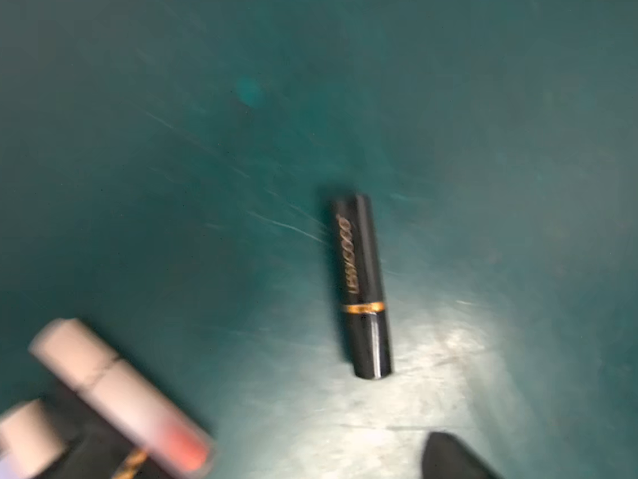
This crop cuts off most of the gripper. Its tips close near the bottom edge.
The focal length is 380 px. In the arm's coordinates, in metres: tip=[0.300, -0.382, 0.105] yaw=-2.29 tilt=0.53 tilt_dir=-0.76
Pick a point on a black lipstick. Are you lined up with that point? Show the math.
Black lipstick: pixel (353, 223)
Spot straight below the gripper: (262, 360)
Offset right in the image ≈ 0.043 m
Offset up in the image ≈ 0.063 m
Image right, in the arm's axes = (cos(yaw), sin(yaw)) = (cos(-2.29), sin(-2.29)) = (-0.659, -0.752)
Image up, in the arm's axes = (-sin(yaw), cos(yaw)) = (0.752, -0.659)
Move = offset right · image right + offset up · image up = 0.043 · (-0.659, -0.752) + 0.063 · (0.752, -0.659) = (0.019, -0.074) m
New position = tip + move = (0.300, -0.382) + (0.019, -0.074) = (0.319, -0.456) m
Length of the move = √(0.019² + (-0.074)²) = 0.076 m
Lined up (within 0.02 m)? 0.076 ≥ 0.02, so no
